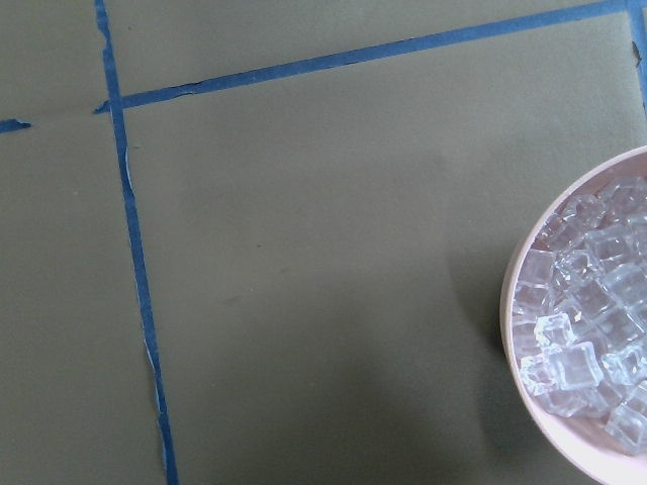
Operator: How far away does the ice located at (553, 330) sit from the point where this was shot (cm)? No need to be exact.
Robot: Roughly 29cm from the viewpoint.
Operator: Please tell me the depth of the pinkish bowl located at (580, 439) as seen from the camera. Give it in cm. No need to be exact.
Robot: Its depth is about 30cm.
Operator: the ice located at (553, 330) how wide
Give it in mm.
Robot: Around 23mm across.
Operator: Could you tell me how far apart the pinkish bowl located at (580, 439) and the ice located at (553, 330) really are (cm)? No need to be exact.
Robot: roughly 7cm
